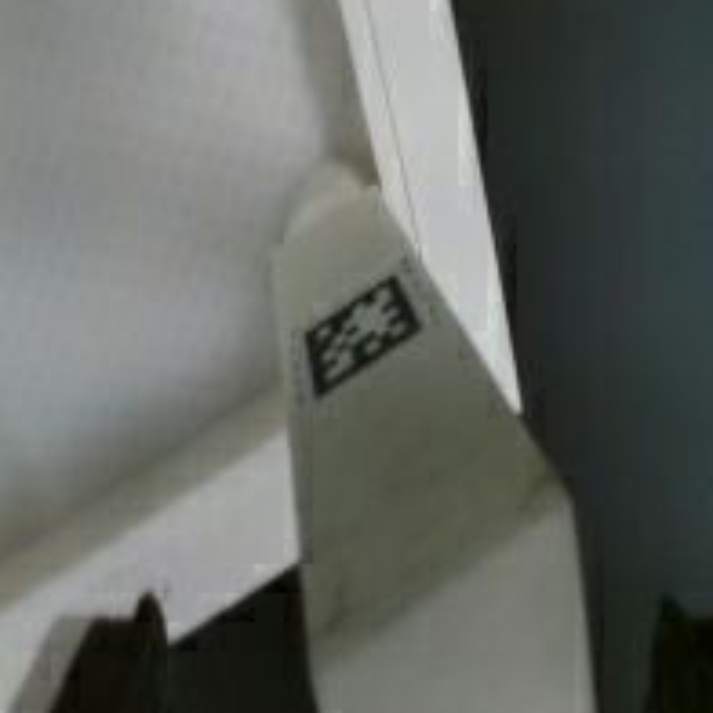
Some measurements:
<question>If I'm looking through this camera, how far away is point (38, 580) (m)? Just the number.</question>
<answer>0.192</answer>
<question>If I'm looking through this camera, how far away is point (365, 361) (m)? Just the number.</question>
<answer>0.104</answer>
<question>If I'm looking through this camera, how far away is point (645, 398) (m)? Just the number.</question>
<answer>0.217</answer>
<question>If I'm looking through this camera, how far away is point (485, 656) (m)? Just the number.</question>
<answer>0.068</answer>
<question>If I'm looking through this camera, how far away is point (623, 678) (m)? Just the number.</question>
<answer>0.247</answer>
<question>If I'm looking through this camera, how far away is point (649, 92) (m)? Just the number.</question>
<answer>0.193</answer>
<question>What's the range from the camera to point (23, 220) (m)? Just the number.</question>
<answer>0.189</answer>
